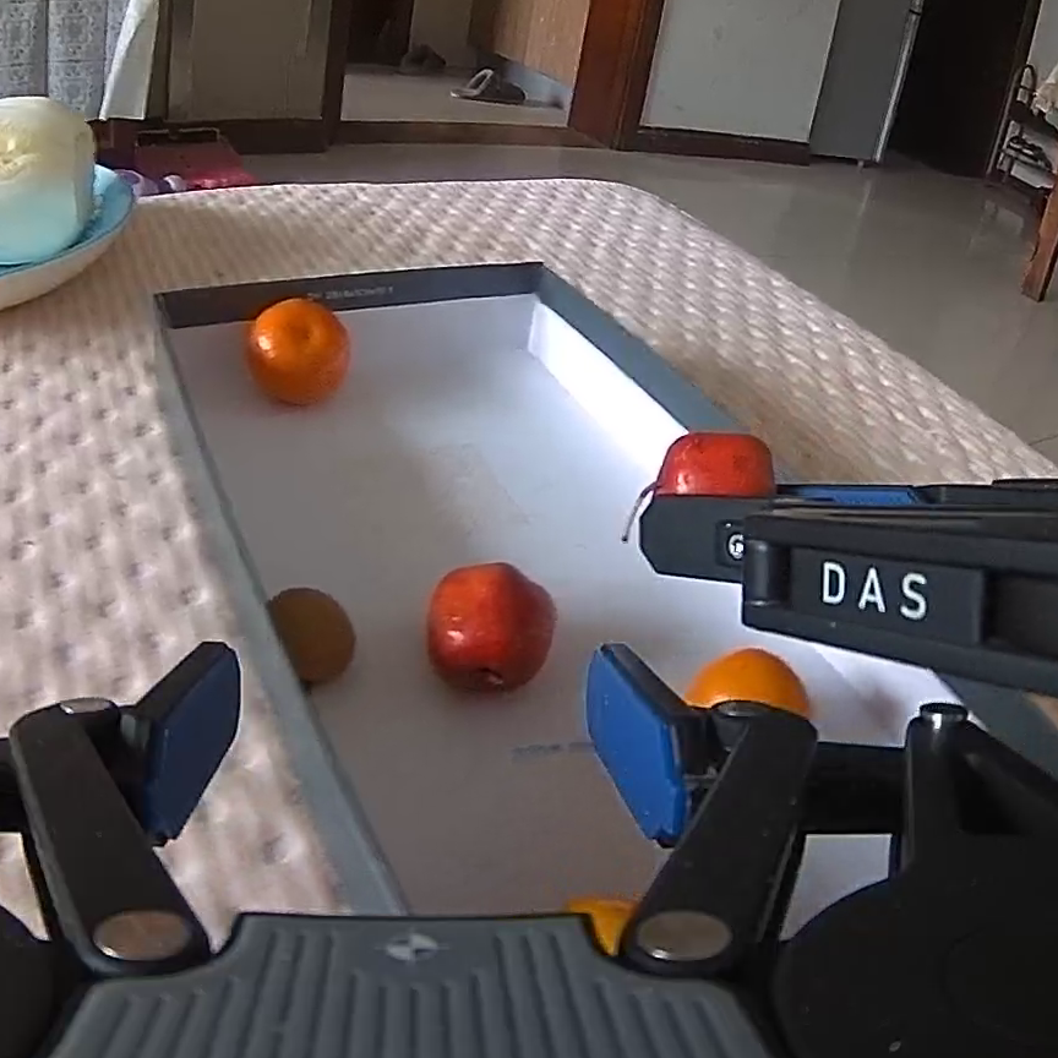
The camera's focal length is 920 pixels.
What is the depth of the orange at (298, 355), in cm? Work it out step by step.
Actual size ≈ 4.1 cm
Endpoints: (298, 298), (298, 405)
Apparent size = 405 - 298 = 107 px
Distance from the camera = focal length * actual size / apparent size = 920 * 4.1 / 107 = 35.3 cm
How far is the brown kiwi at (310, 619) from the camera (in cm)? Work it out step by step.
Actual size ≈ 2.6 cm
Endpoints: (296, 587), (336, 678)
Apparent size = sqrt((336 - 296)^2 + (678 - 587)^2) = 99 px
Distance from the camera = focal length * actual size / apparent size = 920 * 2.6 / 99 = 24.2 cm
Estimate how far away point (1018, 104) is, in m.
3.29
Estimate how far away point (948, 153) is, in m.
3.54
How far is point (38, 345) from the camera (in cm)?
37.6
